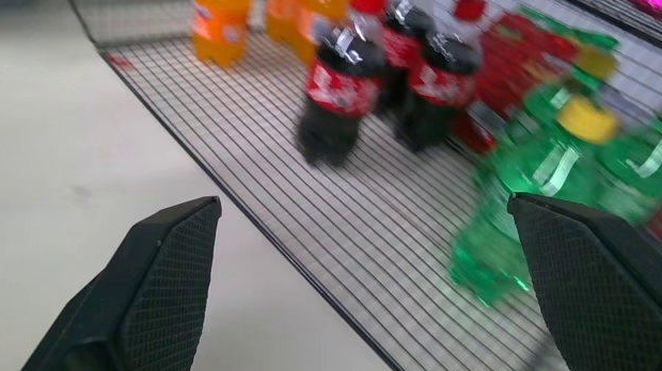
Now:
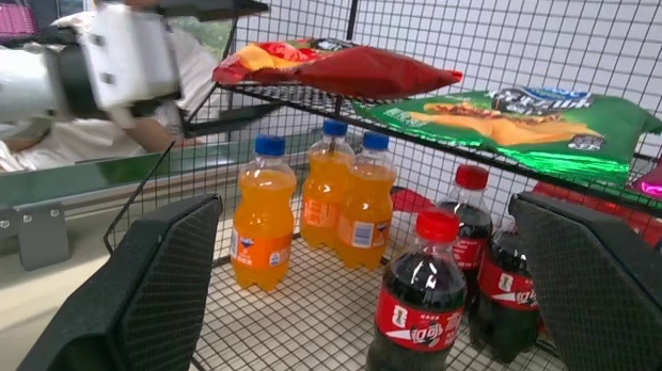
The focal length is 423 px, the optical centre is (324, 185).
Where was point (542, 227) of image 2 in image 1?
on the gripper
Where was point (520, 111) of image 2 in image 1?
out of view
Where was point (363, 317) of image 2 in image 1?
hidden
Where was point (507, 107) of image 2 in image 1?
out of view
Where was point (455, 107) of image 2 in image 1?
out of view
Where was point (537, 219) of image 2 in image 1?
on the gripper
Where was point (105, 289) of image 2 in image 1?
on the gripper
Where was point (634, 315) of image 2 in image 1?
on the gripper
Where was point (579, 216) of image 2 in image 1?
on the gripper
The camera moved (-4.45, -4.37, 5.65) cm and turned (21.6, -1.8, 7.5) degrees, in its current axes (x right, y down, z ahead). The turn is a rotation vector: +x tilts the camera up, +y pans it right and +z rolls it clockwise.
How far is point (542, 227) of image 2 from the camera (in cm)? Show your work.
Match in image 1: it moves with the camera, so can't triangulate
Estimated depth ≈ 8.8 cm
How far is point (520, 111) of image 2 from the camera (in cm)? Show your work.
Match in image 1: out of view, so can't triangulate
Estimated depth ≈ 30.0 cm
